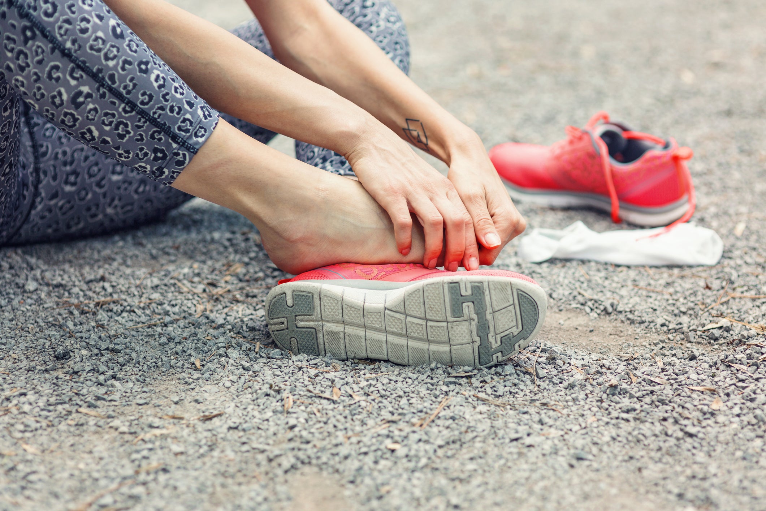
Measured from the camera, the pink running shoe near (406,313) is 77.4 centimetres away.
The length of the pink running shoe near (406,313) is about 26.0 centimetres.
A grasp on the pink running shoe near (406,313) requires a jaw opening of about 9.2 centimetres.
